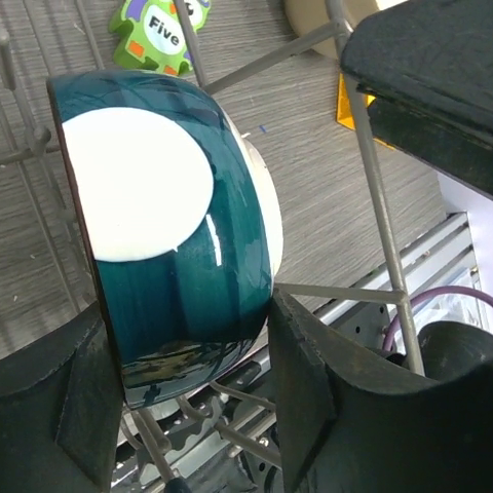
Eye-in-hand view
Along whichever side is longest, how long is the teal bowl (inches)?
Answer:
Estimated 3.5 inches.
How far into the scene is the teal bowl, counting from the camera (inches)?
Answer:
That's 4.4 inches.
